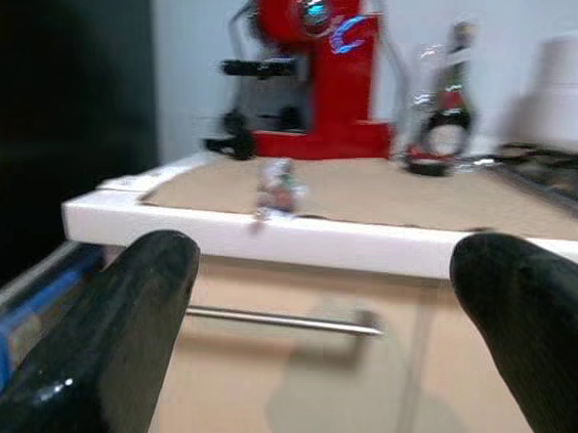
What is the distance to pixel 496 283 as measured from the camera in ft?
0.28

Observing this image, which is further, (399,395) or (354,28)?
(354,28)

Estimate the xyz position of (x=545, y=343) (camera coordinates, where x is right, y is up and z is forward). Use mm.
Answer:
(44, -22, 70)

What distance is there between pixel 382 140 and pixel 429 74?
0.753 ft

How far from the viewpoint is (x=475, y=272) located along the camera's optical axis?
92 millimetres

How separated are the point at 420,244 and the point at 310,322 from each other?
106 mm

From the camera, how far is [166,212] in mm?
348

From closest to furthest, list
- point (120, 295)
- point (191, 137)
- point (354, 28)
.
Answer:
point (120, 295) < point (354, 28) < point (191, 137)

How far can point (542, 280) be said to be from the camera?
0.07 m

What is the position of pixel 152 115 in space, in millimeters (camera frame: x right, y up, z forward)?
(-277, 205, 827)

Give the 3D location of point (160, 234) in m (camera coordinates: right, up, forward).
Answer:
(-0.029, -0.004, 0.093)

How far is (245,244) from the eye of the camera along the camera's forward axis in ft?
1.09

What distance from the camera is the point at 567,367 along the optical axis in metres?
0.07

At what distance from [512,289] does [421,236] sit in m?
0.25

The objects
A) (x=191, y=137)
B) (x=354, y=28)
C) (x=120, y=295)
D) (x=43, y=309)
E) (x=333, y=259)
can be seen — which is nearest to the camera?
(x=120, y=295)

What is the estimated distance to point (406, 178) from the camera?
1.811 ft

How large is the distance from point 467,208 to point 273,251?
0.716ft

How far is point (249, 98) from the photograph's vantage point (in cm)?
78.9

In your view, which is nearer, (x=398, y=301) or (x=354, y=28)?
(x=398, y=301)

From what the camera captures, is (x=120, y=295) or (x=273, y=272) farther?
(x=273, y=272)

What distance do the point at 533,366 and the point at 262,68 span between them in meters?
0.69

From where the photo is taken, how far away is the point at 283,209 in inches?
14.12
